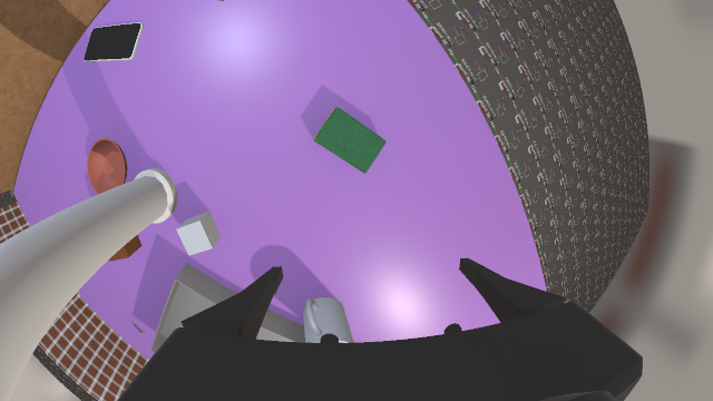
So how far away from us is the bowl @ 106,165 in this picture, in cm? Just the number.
29.1

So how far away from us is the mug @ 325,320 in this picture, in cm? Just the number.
38.7

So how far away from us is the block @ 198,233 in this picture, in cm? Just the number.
32.4

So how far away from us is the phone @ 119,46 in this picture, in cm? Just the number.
24.0

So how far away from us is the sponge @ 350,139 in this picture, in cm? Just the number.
35.5

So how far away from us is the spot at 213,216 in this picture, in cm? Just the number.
36.8

